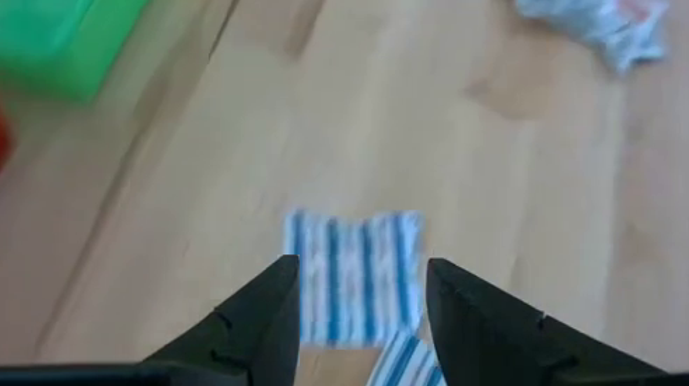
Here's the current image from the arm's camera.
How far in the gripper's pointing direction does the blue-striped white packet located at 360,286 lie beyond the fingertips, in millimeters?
80 millimeters
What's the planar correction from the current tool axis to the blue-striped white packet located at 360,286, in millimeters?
right 5 millimeters, down 51 millimeters
